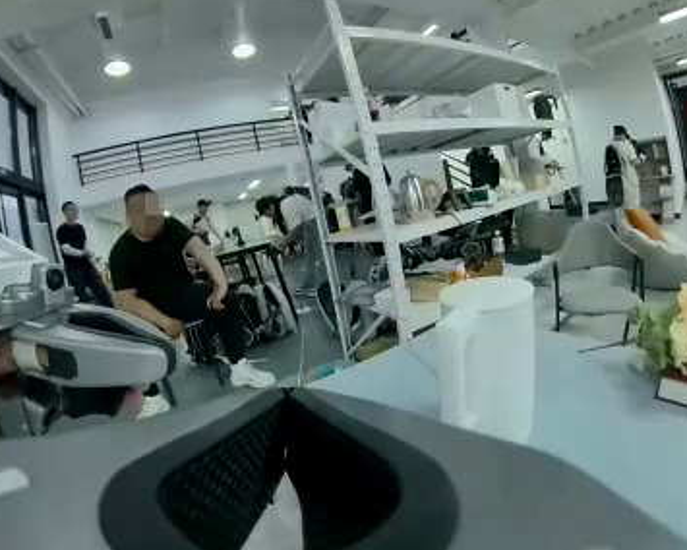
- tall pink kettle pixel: not in this picture
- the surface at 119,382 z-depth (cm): 14.9
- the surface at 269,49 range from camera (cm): 528.3
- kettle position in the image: 486,351
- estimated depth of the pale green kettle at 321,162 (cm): no pale green kettle in this image
